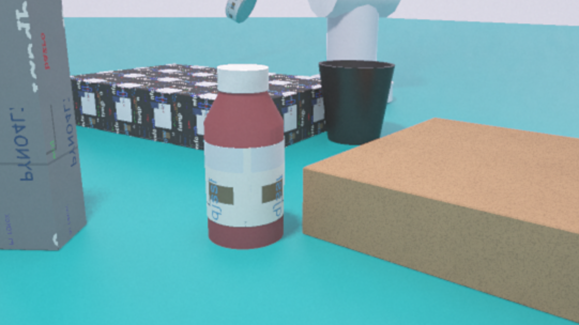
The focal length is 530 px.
Estimate how far from the lens the can seen at 242,3 is. Measure in millimetres. 1116
What's the distance from my viewpoint to the bottle seen at 244,160 (millimetres)? 306
Of the box seen at 539,223 and the cup seen at 354,98, which is a longer way from the camera? cup
Point 196,310 or point 276,190: which one is nearer the camera? point 196,310
What's the depth of point 283,55 in this frame (millimetres)? 1529
Depth to point 41,36, please. Measure in millimetres. 295
How far do you reckon the cup seen at 354,98 is from point 41,36 (millimetres)? 316
